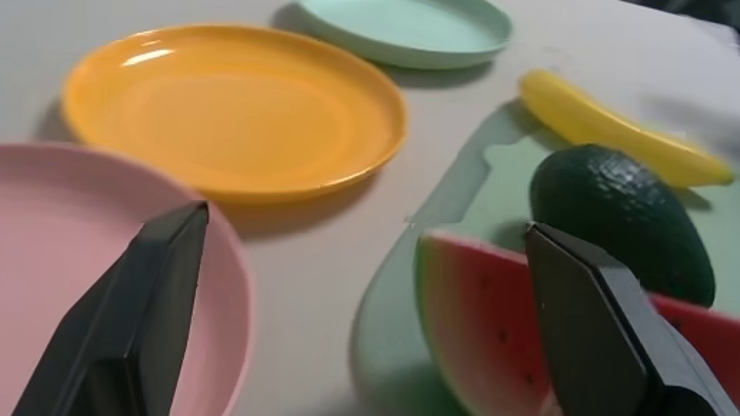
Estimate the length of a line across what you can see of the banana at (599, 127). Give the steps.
True size ≈ 13.7 cm
Edges: (518, 86), (710, 184)
Size in the image = √((710 - 518)² + (184 - 86)²) = 216 px
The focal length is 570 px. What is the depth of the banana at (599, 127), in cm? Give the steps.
Distance = focal length · true size / size in the image = 570 · 13.7 / 216 = 36.2 cm
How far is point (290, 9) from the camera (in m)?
0.499
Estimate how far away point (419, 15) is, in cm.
52.7
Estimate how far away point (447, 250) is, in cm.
17.7
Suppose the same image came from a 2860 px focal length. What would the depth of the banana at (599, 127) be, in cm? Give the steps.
Distance = focal length · true size / size in the image = 2860 · 13.7 / 216 = 181.4 cm
